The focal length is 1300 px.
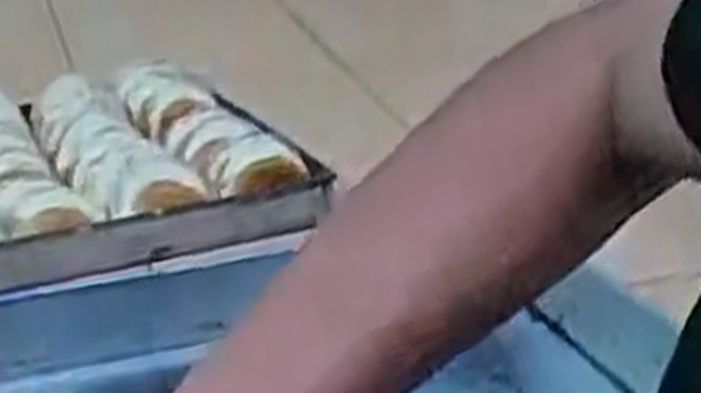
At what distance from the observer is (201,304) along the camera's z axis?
88.5cm

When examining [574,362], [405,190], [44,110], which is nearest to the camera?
[405,190]

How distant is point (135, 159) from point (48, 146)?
157 millimetres

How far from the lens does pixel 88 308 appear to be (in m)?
0.860

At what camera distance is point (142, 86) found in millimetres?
1668

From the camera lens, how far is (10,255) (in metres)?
1.313

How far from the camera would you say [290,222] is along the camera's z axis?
4.768ft

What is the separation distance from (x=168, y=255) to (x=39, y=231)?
0.466 ft

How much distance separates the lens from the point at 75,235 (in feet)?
4.429

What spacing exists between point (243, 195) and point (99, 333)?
0.615m

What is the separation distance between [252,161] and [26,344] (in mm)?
691

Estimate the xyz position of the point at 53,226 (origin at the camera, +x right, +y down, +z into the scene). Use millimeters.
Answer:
(-310, 31, 1340)

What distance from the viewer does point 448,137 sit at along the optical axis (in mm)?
433

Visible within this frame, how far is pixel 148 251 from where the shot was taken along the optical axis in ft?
4.501

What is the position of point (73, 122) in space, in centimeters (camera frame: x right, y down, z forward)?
(-33.4, -9.0, 156.0)

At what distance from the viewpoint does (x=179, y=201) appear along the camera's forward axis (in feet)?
4.557

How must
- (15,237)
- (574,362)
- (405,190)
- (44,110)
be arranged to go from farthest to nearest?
1. (44,110)
2. (15,237)
3. (574,362)
4. (405,190)

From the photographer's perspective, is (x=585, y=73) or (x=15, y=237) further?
(x=15, y=237)

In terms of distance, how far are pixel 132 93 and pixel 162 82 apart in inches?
1.88

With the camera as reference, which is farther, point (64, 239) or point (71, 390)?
point (64, 239)

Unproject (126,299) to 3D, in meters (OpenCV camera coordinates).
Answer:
(-0.151, 0.069, 0.869)

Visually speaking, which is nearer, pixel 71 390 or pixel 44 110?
pixel 71 390

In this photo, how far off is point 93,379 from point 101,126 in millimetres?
737
